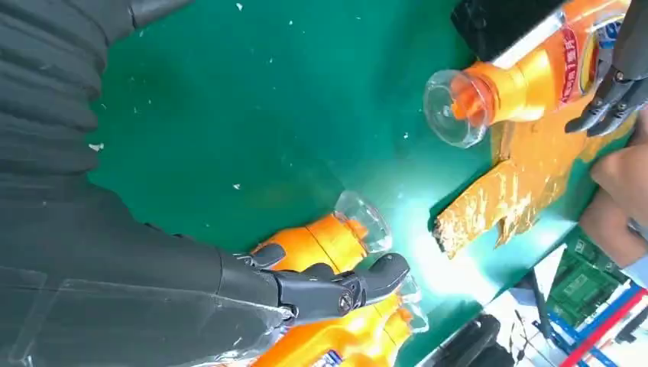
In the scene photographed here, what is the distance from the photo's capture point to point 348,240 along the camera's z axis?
10.89 inches

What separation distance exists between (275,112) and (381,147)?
11.1cm

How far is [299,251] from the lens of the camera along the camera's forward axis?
261mm

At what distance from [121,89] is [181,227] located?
4.10 inches

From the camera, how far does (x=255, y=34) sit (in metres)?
0.193

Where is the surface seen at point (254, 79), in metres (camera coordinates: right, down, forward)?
(-0.044, -0.067, 0.208)

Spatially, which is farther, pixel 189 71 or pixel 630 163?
pixel 630 163

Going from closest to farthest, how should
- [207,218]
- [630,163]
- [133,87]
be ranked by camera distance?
[133,87]
[207,218]
[630,163]

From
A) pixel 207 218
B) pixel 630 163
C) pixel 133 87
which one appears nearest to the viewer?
pixel 133 87

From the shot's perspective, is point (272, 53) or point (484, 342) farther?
point (484, 342)

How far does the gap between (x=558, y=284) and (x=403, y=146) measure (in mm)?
2451

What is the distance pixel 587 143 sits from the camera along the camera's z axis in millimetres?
503

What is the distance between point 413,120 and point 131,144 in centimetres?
22.3

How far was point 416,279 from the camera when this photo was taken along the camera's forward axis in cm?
48.3

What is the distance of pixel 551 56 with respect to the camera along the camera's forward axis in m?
0.251

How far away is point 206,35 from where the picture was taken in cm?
18.1

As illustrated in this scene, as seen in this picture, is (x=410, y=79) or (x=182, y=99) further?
(x=410, y=79)

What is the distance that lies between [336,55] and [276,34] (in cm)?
4.7

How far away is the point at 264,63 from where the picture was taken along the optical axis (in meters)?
0.205

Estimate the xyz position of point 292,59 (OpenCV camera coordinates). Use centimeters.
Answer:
(-2.1, -8.1, 21.2)

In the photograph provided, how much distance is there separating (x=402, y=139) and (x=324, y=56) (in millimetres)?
118

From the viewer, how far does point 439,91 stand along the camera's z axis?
0.859 feet

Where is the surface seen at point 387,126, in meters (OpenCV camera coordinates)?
(0.054, -0.051, 0.287)
